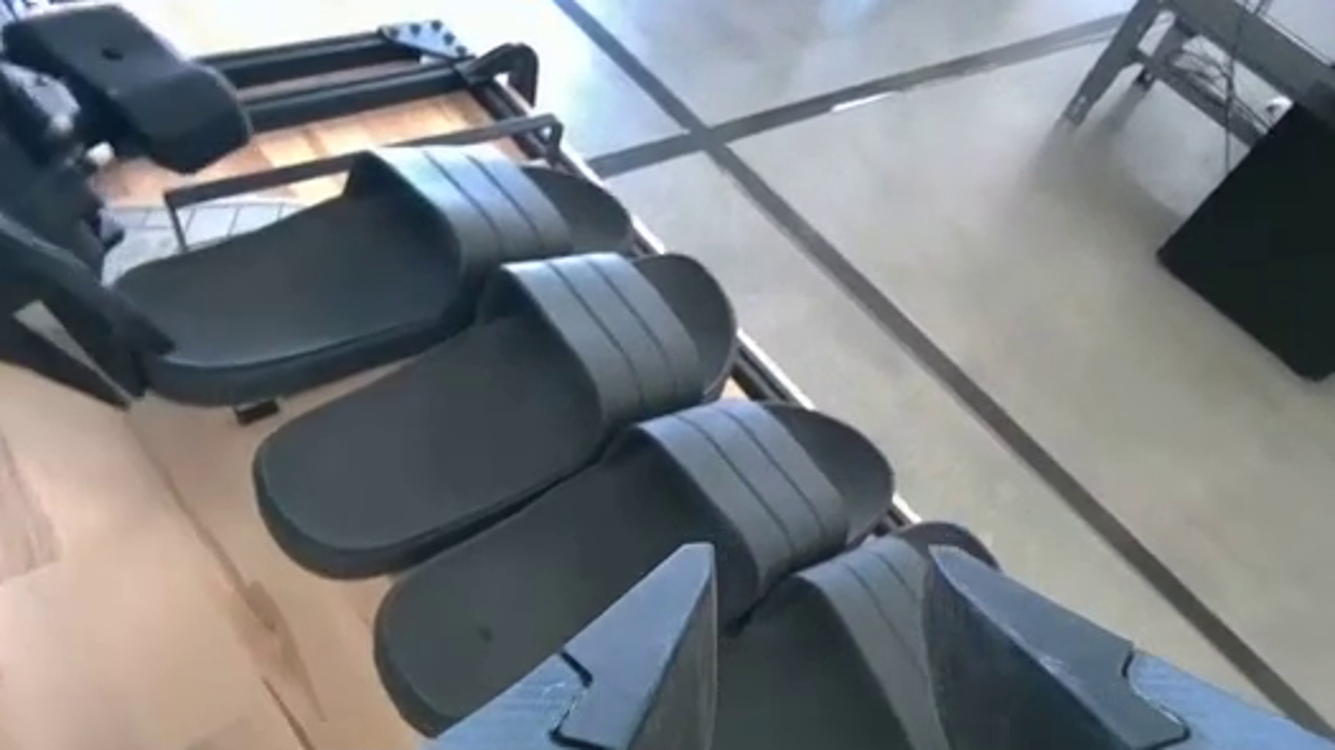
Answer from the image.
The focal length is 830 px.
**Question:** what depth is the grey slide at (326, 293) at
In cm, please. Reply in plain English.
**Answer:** Its depth is about 37.1cm.

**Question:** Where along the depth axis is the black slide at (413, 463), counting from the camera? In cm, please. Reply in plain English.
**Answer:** Roughly 33.3cm from the viewpoint.

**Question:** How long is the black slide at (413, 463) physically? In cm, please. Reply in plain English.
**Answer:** I'd put the black slide at (413, 463) at 24.1cm.

